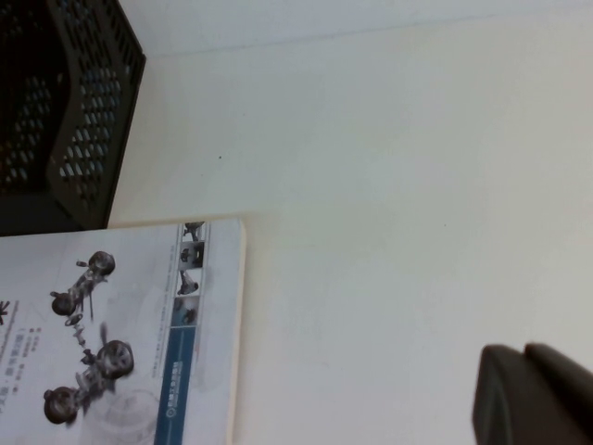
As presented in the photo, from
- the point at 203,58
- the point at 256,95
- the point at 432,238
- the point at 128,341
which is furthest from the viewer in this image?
the point at 203,58

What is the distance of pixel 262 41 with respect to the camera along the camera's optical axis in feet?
2.121

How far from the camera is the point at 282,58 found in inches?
24.88

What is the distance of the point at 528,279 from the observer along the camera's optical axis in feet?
1.449

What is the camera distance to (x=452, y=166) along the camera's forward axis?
1.682 feet

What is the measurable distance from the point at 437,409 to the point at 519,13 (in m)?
0.440

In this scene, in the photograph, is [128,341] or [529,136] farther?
[529,136]

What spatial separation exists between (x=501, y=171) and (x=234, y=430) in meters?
0.318

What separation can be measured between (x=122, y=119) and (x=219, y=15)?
157mm

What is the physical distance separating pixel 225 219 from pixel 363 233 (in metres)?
0.131

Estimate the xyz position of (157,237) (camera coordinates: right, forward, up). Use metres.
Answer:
(-0.118, 0.490, 0.000)

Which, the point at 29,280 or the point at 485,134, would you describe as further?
the point at 485,134

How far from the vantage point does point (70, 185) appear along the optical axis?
49.0cm

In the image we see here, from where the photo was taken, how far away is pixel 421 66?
1.929 feet

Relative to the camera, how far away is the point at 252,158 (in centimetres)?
56.0

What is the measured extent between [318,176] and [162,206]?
15.5 centimetres

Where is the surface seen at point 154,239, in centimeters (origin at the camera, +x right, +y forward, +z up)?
(-12.1, 49.0, -0.2)

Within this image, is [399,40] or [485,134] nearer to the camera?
[485,134]

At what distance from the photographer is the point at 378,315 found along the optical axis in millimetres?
447

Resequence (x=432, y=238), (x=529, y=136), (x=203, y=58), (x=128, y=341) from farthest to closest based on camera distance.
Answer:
(x=203, y=58) > (x=529, y=136) > (x=432, y=238) > (x=128, y=341)

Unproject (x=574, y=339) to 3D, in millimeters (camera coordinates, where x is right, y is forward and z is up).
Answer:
(207, 411, -75)

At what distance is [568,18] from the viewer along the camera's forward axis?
1.932 feet

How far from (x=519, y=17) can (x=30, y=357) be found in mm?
583
